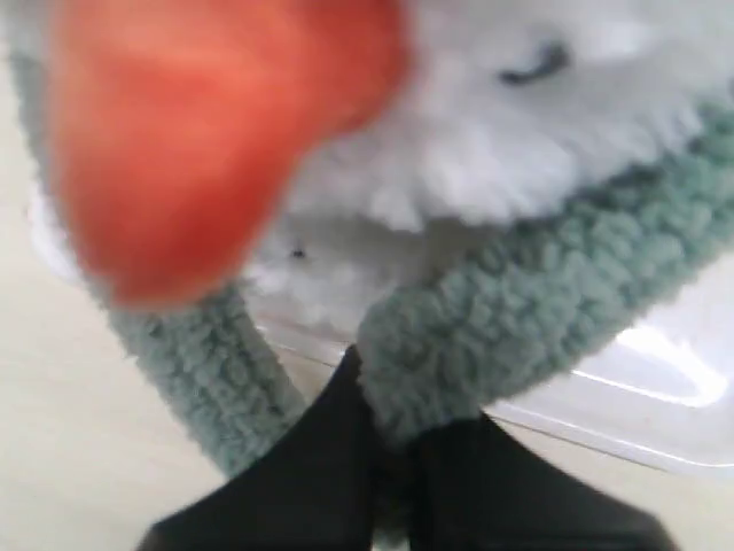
- camera-to-spot at (429, 465) distance: 71 mm
- viewer distance to the spot at (665, 320): 180 mm
- the spot at (116, 486) depth: 192 mm
- nearest to cam (the spot at (724, 498)|the spot at (41, 393)): the spot at (724, 498)
- distance the spot at (724, 498) to the spot at (665, 320): 54 mm
- shallower of the spot at (40, 357) and the spot at (547, 401): the spot at (547, 401)
